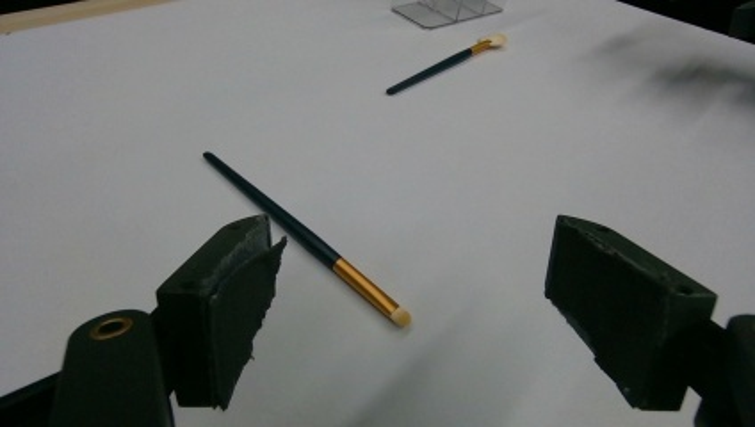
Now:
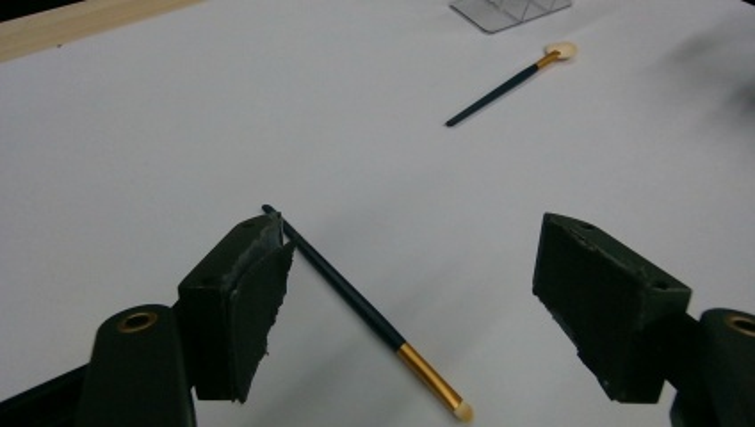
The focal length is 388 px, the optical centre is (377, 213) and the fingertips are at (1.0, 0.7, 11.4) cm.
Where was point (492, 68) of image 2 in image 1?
[430, 53]
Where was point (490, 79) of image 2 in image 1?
[428, 59]
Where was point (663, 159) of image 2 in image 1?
[596, 123]
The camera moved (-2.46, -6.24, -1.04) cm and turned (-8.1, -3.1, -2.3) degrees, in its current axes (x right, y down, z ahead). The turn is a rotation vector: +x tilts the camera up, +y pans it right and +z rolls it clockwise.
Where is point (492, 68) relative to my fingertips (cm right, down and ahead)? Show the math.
In image 1: (430, 53)
Lens distortion: small
Without the rotation = (430, 53) rotated by (8.1, 3.1, 2.3) degrees = (464, -15)
Parallax in y = -15 - 68 = -83 px
Pixels from centre = -15 - 213 = -228 px
Depth = (focal length * move down - pixels from centre * move ahead) / parallax = (388 * (-6.24) - (-228) * (-1.04)) / (-83) = (-2421.12 - 237.12) / (-83) = -2658.24 / (-83) = 32.0 cm
Right of the camera = (x - centre x) * depth / focal length = (492 - 377) * 32.0 / 388 = 9.5 cm
Down from the camera = (y - centre y) * depth / focal length = (68 - 213) * 32.0 / 388 = -12.0 cm
Offset = (right, down, depth) - fingertips = (9.5, -12.0, 32.0) - (1.0, 0.7, 11.4) = (8.5, -12.7, 20.6) cm
Would closing now pinch that exact spot? no
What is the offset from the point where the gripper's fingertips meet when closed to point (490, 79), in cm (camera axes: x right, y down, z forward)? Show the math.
In image 1: (428, 59)
Lens distortion: small
Without the rotation = (428, 59) rotated by (8.1, 3.1, 2.3) degrees = (462, -8)
Parallax in y = -8 - 79 = -87 px
Pixels from centre = -8 - 213 = -221 px
Depth = (focal length * move down - pixels from centre * move ahead) / parallax = (388 * (-6.24) - (-221) * (-1.04)) / (-87) = (-2421.12 - 229.84) / (-87) = -2650.96 / (-87) = 30.5 cm
Right of the camera = (x - centre x) * depth / focal length = (490 - 377) * 30.5 / 388 = 8.9 cm
Down from the camera = (y - centre y) * depth / focal length = (79 - 213) * 30.5 / 388 = -10.5 cm
Offset = (right, down, depth) - fingertips = (8.9, -10.5, 30.5) - (1.0, 0.7, 11.4) = (7.9, -11.2, 19.1) cm
Would closing now pinch that exact spot? no
